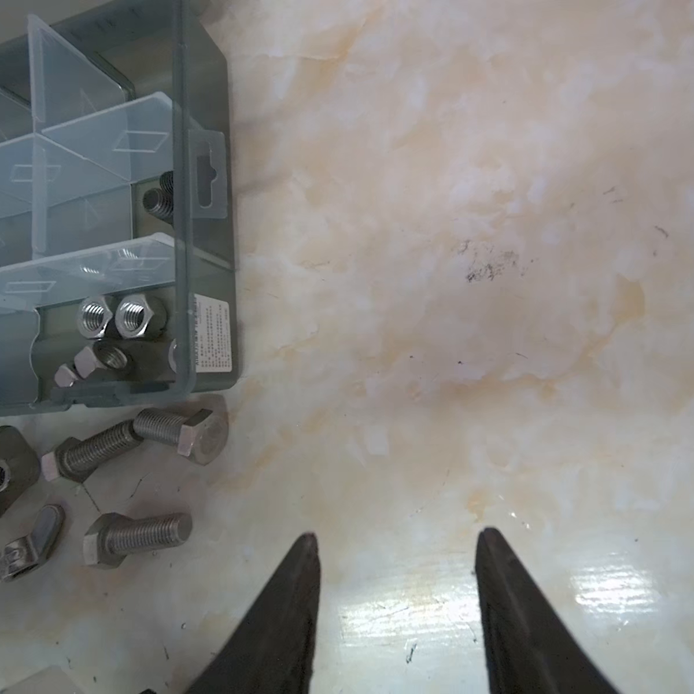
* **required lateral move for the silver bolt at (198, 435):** left
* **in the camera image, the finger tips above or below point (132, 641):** above
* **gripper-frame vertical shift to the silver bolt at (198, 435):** 4.3 cm down
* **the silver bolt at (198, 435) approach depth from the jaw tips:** 9.4 cm
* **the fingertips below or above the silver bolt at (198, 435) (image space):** below
